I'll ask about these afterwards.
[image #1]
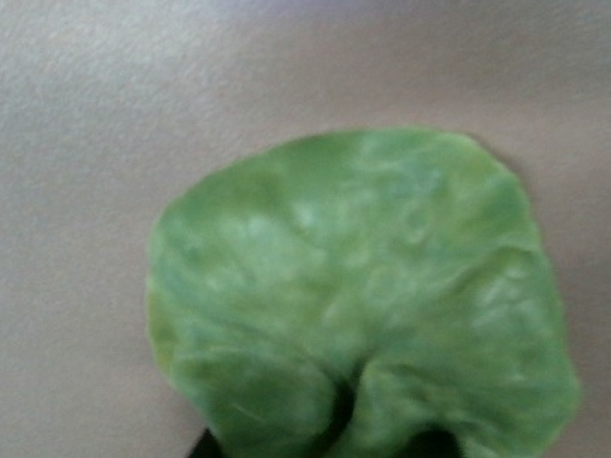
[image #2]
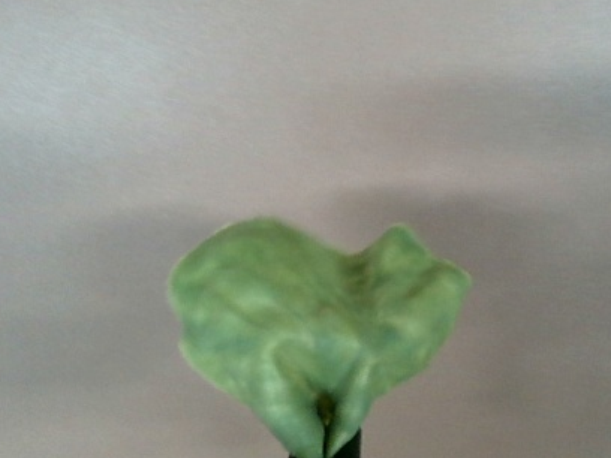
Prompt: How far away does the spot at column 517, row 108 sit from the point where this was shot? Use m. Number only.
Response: 0.258

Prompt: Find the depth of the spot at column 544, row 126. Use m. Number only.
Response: 0.259

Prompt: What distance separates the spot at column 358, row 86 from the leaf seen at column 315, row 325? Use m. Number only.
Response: 0.142

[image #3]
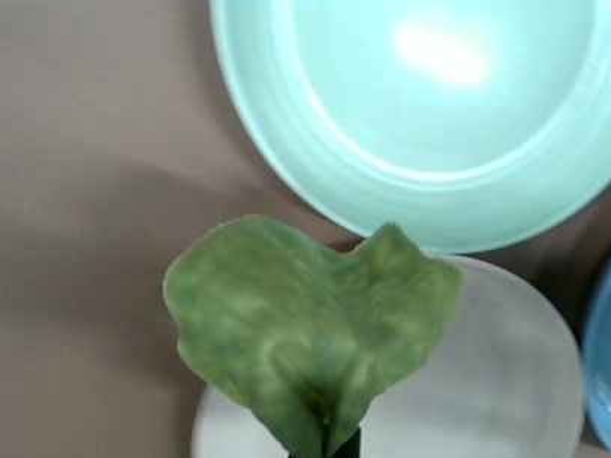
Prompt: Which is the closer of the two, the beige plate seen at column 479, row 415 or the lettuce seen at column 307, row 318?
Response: lettuce

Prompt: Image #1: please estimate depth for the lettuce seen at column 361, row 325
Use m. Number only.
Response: 0.126

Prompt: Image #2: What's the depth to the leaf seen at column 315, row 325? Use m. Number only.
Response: 0.151

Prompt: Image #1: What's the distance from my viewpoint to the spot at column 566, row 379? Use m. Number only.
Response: 0.127

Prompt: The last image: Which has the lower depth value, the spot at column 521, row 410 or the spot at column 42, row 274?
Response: spot at column 42, row 274

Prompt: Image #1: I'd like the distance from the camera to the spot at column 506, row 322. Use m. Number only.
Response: 0.121

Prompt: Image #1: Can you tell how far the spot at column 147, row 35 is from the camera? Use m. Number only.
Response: 0.128

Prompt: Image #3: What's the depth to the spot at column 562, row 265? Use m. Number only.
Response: 0.290

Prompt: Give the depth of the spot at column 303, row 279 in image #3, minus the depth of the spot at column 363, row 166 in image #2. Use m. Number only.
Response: -0.132

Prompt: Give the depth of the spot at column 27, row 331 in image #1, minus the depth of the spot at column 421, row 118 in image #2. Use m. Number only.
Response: -0.106

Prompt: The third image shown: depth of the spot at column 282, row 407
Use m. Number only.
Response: 0.133

